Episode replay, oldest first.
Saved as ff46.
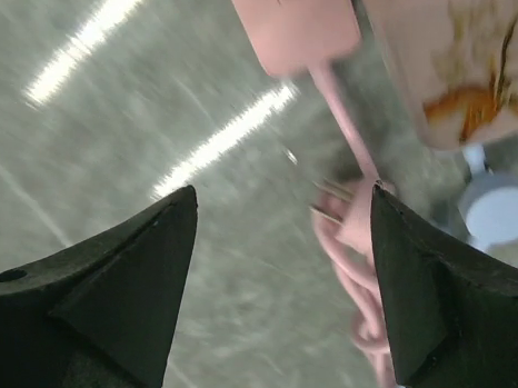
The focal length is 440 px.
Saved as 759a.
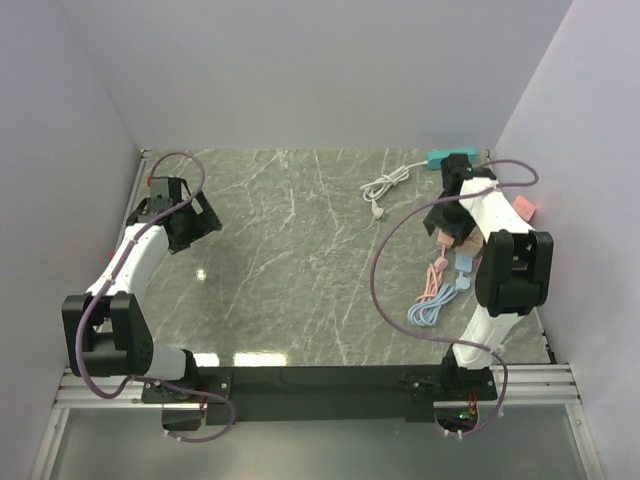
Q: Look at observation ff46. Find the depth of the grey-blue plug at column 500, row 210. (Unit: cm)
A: 21.9 cm
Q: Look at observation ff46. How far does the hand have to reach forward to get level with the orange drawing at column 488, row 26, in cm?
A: 1.8 cm
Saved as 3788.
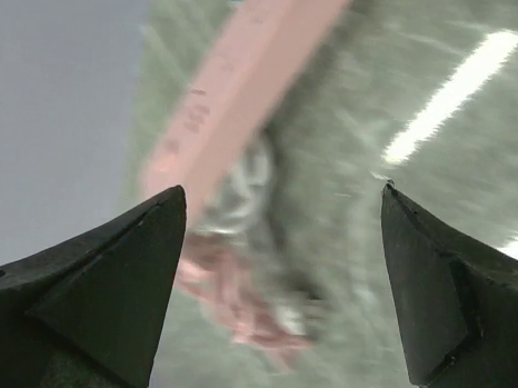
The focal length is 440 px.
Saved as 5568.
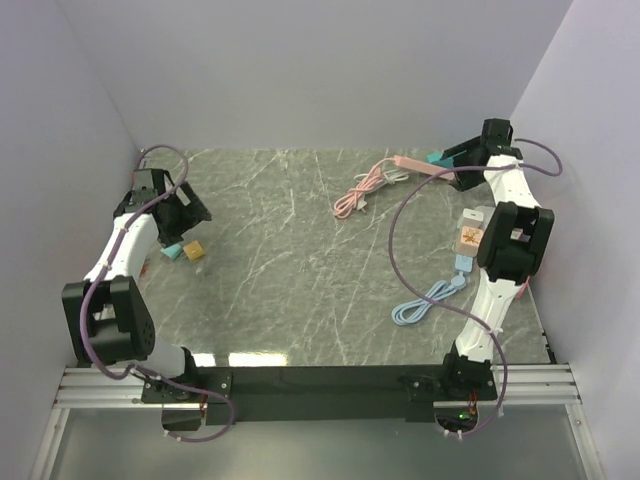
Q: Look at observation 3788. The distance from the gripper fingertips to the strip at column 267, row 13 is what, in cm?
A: 9.2 cm
